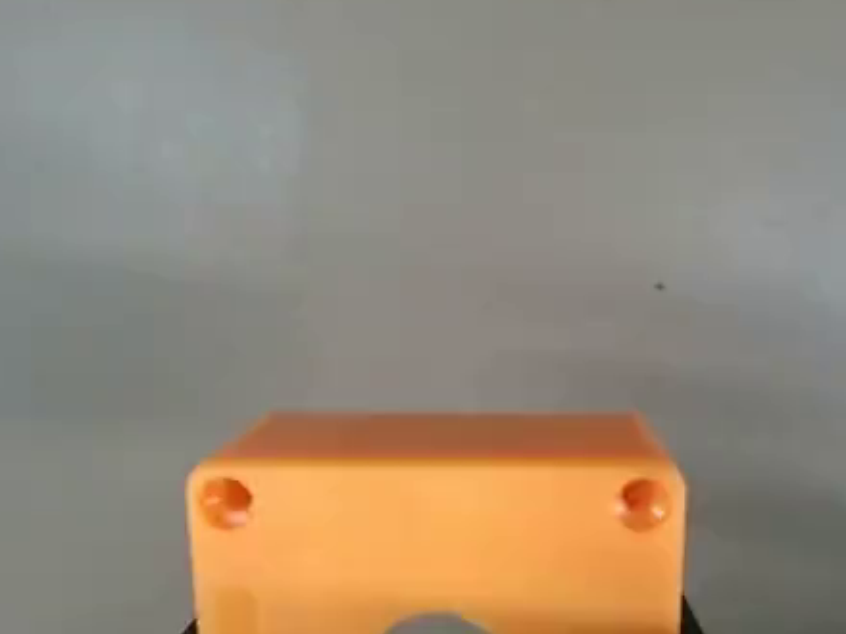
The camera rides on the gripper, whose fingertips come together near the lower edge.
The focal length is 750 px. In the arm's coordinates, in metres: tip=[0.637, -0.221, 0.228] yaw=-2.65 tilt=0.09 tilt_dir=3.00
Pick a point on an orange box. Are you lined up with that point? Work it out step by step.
Orange box: pixel (335, 525)
Spot straight below the gripper: (456, 609)
Offset right in the image ~ -0.018 m
Offset up in the image ~ 0.034 m
Image right, in the arm's axes = (cos(yaw), sin(yaw)) = (cos(-2.65), sin(-2.65)) = (-0.882, -0.472)
Image up, in the arm's axes = (-sin(yaw), cos(yaw)) = (0.472, -0.882)
Move = offset right * image right + offset up * image up = -0.018 * (-0.882, -0.472) + 0.034 * (0.472, -0.882) = (0.032, -0.021) m
Target = tip + move = (0.637, -0.221) + (0.032, -0.021) = (0.669, -0.242) m
Distance to move = sqrt(0.032**2 + (-0.021)**2) = 0.038 m
Lined up (within 0.02 m)? 0.038 >= 0.02, so no
